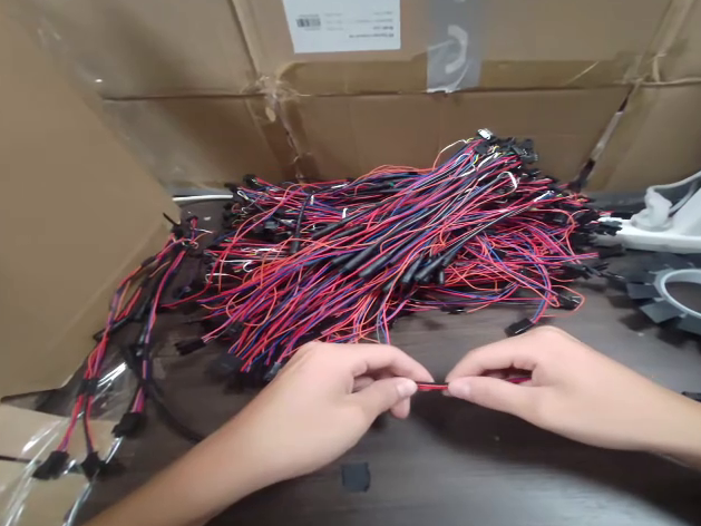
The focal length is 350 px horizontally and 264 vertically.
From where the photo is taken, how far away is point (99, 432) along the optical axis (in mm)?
265

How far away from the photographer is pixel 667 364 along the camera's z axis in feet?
0.80

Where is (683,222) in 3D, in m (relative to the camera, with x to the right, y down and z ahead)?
(0.346, -0.055, 0.330)

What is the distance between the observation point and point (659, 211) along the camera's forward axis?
331 millimetres

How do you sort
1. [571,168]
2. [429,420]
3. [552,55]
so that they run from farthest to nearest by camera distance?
[571,168] > [552,55] > [429,420]

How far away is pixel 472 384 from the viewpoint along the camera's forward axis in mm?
191

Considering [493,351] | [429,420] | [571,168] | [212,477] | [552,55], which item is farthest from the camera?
[571,168]

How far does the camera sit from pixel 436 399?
243 millimetres

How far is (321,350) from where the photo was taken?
191 mm

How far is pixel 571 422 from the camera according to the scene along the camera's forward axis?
14.9 cm

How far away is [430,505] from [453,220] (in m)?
0.26

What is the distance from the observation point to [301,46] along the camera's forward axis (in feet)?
1.14

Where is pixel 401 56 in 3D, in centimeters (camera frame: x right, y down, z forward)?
(5.0, -25.0, 33.4)

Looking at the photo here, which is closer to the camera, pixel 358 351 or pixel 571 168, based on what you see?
pixel 358 351

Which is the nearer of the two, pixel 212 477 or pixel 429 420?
pixel 212 477

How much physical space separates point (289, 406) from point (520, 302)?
248mm

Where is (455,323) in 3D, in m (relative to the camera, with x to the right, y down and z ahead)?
(0.096, 0.073, 0.301)

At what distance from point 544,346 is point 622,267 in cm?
22.6

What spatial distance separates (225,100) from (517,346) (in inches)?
17.35

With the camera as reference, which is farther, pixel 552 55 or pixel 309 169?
pixel 309 169

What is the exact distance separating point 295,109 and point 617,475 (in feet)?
1.64

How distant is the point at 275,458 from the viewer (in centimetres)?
15.4

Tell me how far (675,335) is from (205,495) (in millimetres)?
359
